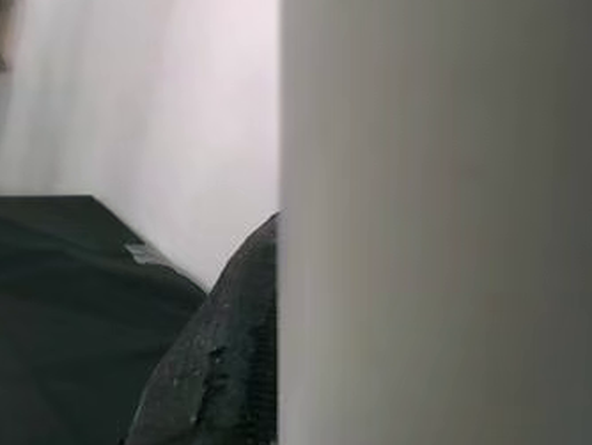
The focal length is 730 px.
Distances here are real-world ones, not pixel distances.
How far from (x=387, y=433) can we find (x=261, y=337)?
0.049ft

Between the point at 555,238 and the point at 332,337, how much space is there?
0.03 metres

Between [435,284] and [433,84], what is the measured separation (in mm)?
18

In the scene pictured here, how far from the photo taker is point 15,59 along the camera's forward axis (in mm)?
985

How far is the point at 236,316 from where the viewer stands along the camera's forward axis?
73 mm

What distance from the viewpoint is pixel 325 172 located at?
0.07 m

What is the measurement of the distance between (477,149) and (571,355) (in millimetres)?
20

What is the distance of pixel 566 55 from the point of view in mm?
58

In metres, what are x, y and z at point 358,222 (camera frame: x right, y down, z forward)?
(0.006, 0.000, 0.071)

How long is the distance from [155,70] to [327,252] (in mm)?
778

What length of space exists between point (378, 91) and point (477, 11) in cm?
1.2

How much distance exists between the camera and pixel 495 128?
0.202ft

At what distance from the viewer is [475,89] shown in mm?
62

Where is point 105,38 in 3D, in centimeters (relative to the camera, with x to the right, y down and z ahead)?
(-22.1, -21.8, 86.4)

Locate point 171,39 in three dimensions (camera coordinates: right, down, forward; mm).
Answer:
(-135, -201, 799)

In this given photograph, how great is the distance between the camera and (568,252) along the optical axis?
0.06 metres

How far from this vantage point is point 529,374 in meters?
0.07

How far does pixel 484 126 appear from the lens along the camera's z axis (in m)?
0.06
